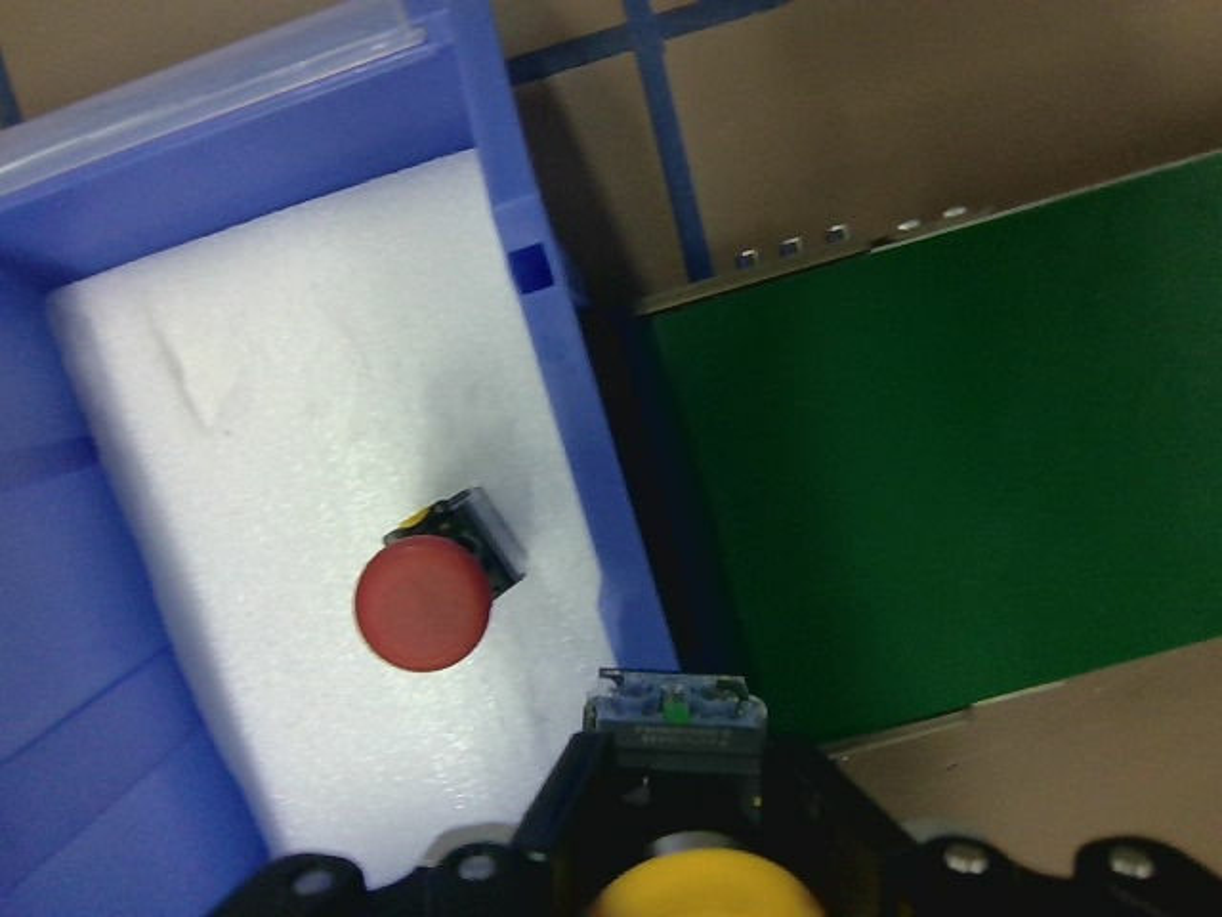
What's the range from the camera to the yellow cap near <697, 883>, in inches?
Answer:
4.5 inches.
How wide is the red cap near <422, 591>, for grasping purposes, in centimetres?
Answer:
3.6 centimetres.
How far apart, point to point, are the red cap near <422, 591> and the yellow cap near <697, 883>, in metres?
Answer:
0.138 metres.
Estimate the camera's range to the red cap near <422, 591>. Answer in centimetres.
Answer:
23.5 centimetres.
